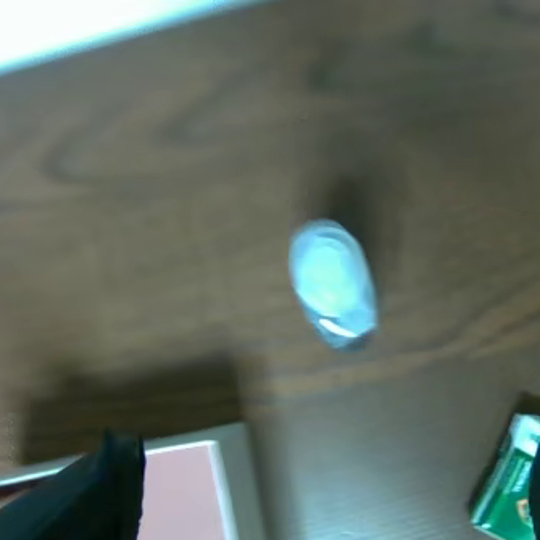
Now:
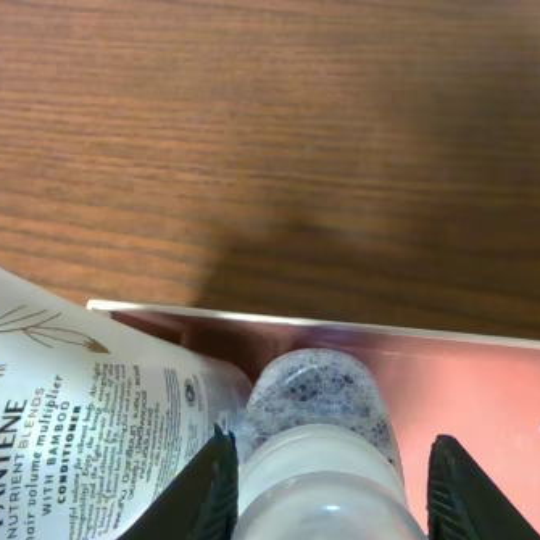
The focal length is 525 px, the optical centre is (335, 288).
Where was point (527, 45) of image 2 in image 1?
[186, 215]
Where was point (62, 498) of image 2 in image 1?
out of view
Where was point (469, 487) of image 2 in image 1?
on the gripper
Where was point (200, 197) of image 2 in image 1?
[5, 380]
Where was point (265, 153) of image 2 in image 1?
[38, 338]
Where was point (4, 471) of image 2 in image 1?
out of view
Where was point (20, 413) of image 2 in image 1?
out of view
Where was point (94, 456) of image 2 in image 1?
out of view
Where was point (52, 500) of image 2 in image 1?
out of view
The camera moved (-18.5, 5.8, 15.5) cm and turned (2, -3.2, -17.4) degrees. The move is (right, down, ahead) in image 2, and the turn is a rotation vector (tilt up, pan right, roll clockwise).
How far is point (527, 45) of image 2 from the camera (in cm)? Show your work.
In image 1: (186, 215)
Lens distortion: small
With the camera's turn undone = (186, 215) rotated by (-2, 3.2, 17.4) degrees = (243, 198)
Parallax in x = 243 - 527 = -284 px
Pixels from centre = 243 - 335 = -92 px
Depth = (focal length * move right - pixels from centre * move ahead) / parallax = (525 * (-18.5) - (-92) * 15.5) / (-284) = (-9712.5 - (-1426)) / (-284) = -8286.5 / (-284) = 29.2 cm
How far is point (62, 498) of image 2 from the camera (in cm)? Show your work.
In image 1: out of view, so can't triangulate
Depth by eye: about 10.1 cm
